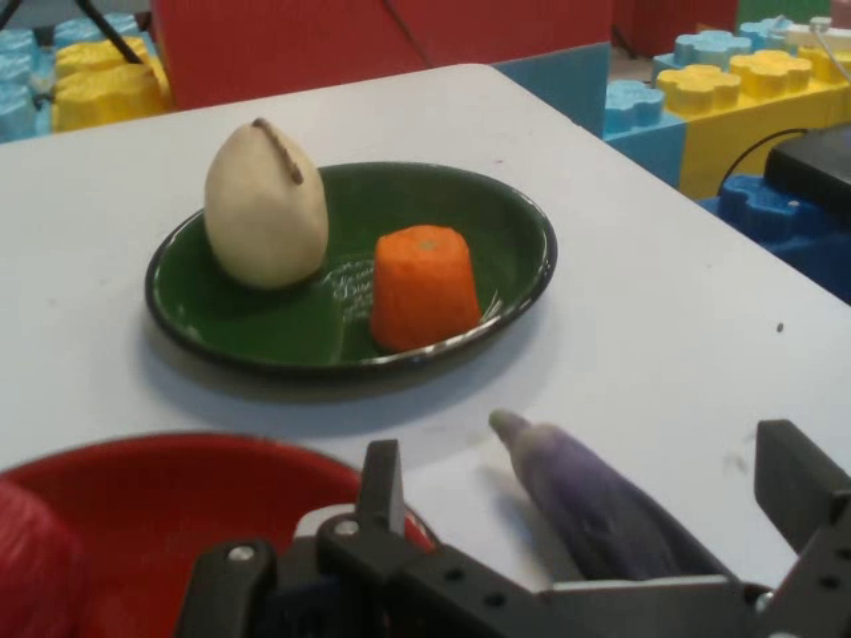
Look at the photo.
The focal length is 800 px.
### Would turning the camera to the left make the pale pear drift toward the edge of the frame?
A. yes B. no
B

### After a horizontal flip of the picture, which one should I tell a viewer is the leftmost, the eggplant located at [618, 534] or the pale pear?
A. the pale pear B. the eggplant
B

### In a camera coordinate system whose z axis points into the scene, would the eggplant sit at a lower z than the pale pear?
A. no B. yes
B

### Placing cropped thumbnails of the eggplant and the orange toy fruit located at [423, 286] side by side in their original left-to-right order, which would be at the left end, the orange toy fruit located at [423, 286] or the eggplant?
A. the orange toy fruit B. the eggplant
A

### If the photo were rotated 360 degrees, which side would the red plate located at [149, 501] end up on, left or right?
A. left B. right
A

